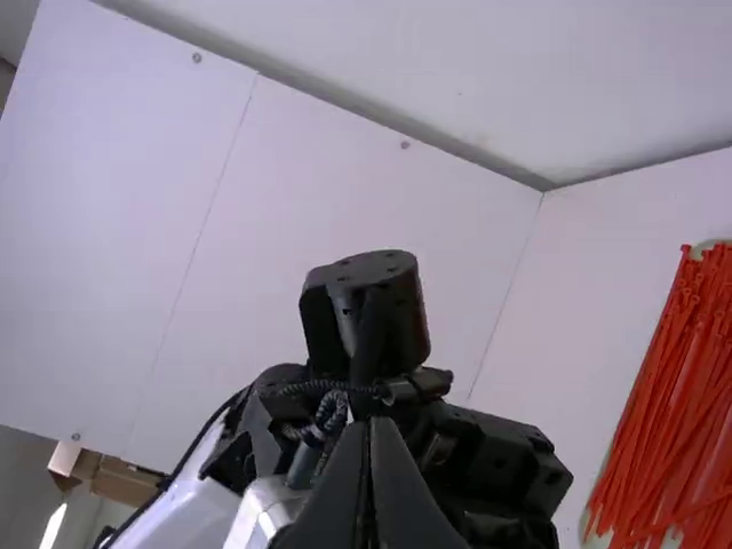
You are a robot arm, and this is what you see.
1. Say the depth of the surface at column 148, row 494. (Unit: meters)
2.355 meters
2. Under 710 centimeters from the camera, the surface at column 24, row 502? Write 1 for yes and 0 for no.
1
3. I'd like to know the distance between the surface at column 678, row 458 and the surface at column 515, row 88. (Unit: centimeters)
48.6 centimeters
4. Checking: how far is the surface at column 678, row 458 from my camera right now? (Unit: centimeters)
43.2 centimeters
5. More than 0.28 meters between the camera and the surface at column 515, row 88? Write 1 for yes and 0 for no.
1
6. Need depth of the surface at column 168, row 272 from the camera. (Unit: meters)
0.815 meters
